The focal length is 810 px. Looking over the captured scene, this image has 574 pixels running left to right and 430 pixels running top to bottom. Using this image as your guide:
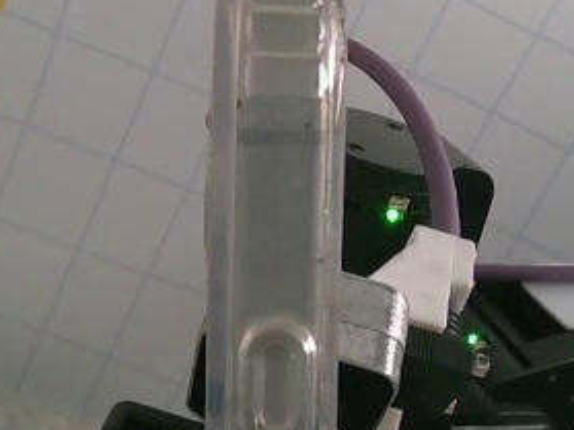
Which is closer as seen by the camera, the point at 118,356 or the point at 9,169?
the point at 9,169

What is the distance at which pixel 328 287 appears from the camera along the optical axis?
7.6 centimetres

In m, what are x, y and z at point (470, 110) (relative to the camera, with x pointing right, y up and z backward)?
(0.153, 0.088, -0.684)

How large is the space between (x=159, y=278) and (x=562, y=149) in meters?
0.368

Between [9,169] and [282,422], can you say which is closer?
[282,422]

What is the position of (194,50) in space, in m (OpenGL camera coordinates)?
(-0.074, 0.131, -0.639)

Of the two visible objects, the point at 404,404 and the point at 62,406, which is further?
the point at 62,406

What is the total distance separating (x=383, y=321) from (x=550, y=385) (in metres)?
0.159

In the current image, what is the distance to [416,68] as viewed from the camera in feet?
2.184

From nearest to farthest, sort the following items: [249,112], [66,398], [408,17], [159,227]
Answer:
[249,112] → [408,17] → [159,227] → [66,398]

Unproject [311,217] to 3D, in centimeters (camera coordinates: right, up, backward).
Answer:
(0.2, 0.0, -7.5)

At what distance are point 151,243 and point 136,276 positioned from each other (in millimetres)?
34

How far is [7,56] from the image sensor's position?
62.3cm

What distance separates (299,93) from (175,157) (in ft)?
1.982

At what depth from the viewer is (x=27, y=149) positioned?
65.2 centimetres

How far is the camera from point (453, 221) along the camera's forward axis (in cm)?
22.1

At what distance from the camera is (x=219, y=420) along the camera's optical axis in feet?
0.247

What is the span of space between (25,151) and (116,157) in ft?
0.243

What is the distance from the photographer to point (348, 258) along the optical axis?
0.827 feet

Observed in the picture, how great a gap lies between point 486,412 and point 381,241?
8.0 cm

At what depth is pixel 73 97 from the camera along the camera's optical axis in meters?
0.641

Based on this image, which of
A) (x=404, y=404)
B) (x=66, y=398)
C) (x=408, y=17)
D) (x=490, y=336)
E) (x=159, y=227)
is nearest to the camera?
(x=404, y=404)

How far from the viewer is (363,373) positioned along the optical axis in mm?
162
